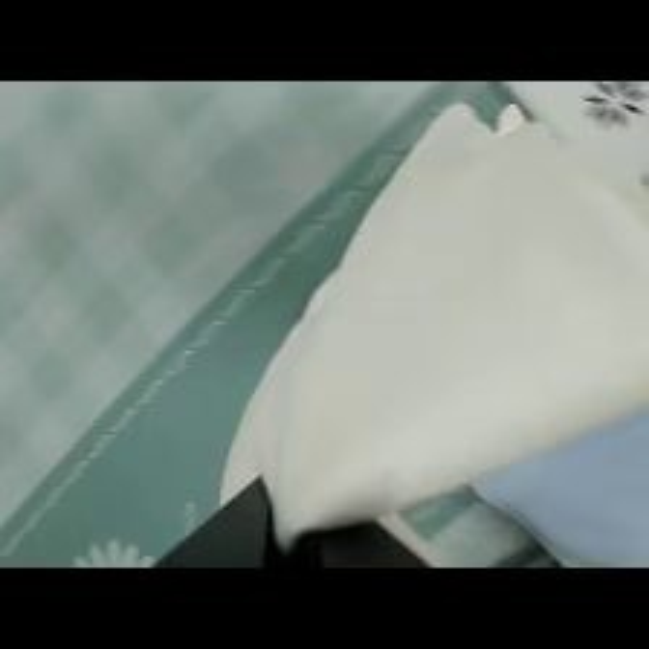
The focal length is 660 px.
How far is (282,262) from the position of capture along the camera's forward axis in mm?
537

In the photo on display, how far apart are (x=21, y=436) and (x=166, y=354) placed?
171mm

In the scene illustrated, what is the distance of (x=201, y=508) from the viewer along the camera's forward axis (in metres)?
0.578

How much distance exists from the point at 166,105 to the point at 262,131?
9.0cm

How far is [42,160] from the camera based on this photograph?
60.3 cm

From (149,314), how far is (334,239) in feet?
0.575

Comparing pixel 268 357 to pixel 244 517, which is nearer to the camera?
pixel 244 517

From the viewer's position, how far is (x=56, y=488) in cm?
61.8

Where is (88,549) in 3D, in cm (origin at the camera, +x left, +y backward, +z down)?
(17.8, -61.4, 17.3)

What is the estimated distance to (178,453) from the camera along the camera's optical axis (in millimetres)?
581

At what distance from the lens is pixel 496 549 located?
49.8 centimetres

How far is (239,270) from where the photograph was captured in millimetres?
549

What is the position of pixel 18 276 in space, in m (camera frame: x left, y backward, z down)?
(0.244, -0.617, -0.079)

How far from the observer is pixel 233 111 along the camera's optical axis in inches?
21.24

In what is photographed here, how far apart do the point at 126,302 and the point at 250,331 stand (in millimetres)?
119

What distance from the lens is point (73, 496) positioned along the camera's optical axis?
614mm

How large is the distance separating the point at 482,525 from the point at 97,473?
0.337 meters

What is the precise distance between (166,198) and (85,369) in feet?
0.557

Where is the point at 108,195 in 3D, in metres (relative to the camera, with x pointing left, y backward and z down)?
(0.152, -0.584, -0.146)

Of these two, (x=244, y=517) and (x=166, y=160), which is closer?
(x=244, y=517)

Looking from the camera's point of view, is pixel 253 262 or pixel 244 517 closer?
pixel 244 517
